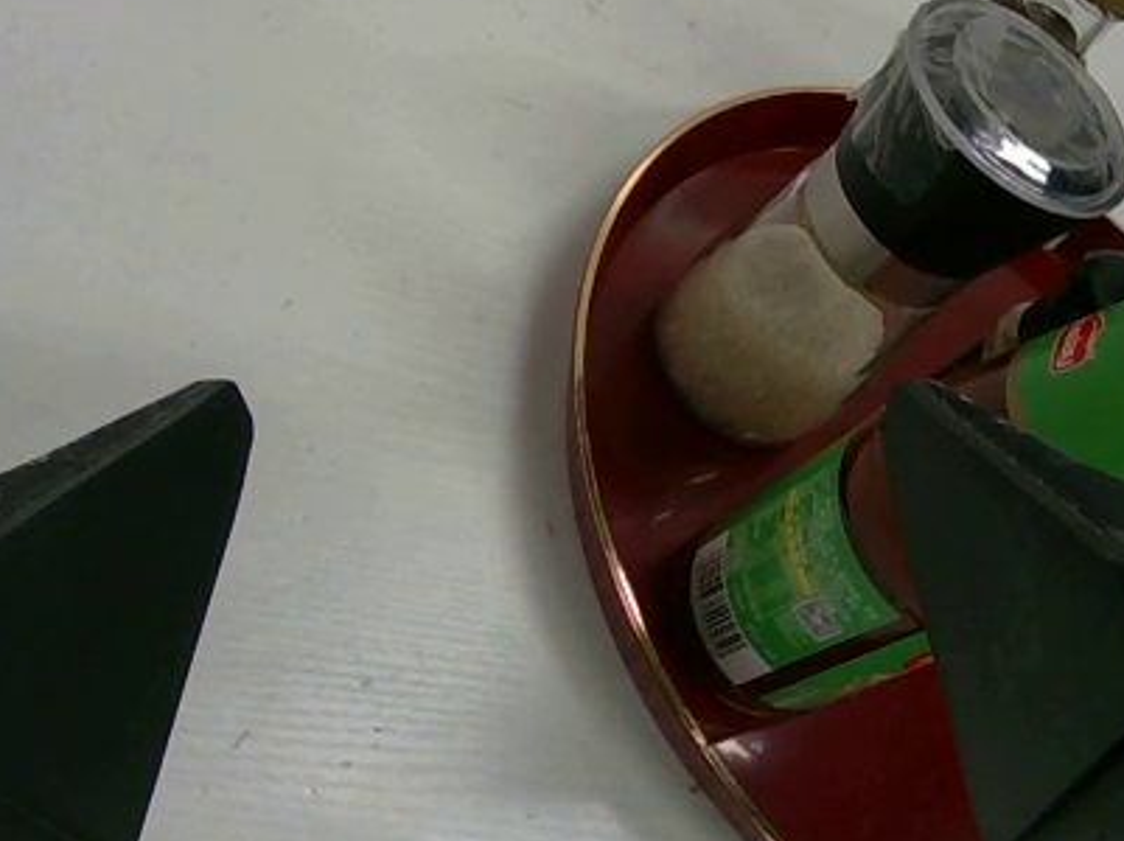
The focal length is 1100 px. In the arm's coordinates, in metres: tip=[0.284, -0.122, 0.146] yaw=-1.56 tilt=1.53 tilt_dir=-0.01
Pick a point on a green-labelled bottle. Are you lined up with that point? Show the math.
Green-labelled bottle: pixel (1122, 410)
Spot straight below the gripper: (313, 682)
Gap right in the image: about 0.093 m
Gap up in the image: about 0.014 m
Image right, in the arm's axes = (cos(yaw), sin(yaw)) = (cos(-1.56), sin(-1.56)) = (0.011, -1.000)
Image up, in the arm's axes = (-sin(yaw), cos(yaw)) = (1.000, 0.011)
Move = gap right * image right + gap up * image up = 0.093 * (0.011, -1.000) + 0.014 * (1.000, 0.011) = (0.015, -0.093) m
Target = tip + move = (0.284, -0.122) + (0.015, -0.093) = (0.299, -0.215) m
Length of the move = sqrt(0.015^2 + (-0.093)^2) = 0.094 m
Lined up (within 0.02 m)? 0.094 >= 0.02, so no
